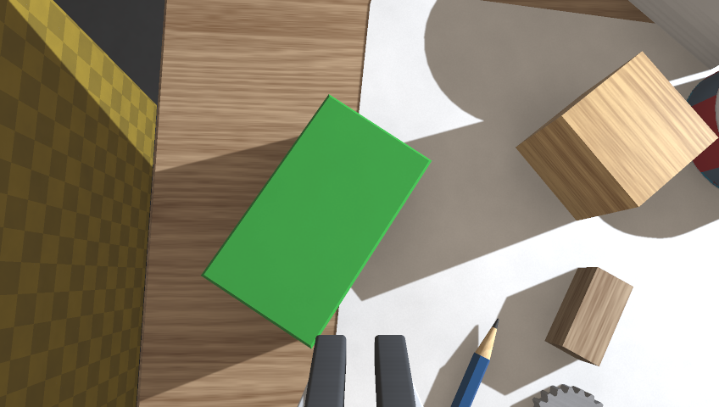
Between the pencil at pixel column 476, row 370 and the point at column 682, row 75, the lens is nearest to the pencil at pixel column 476, row 370.
Measured in 3D, the distance from the point at column 682, row 75 to the pencil at pixel column 476, row 370 is 9 inches.
Comparing the point at column 68, row 236 with the block at pixel column 317, row 220, the nearer to the camera is the block at pixel column 317, row 220.
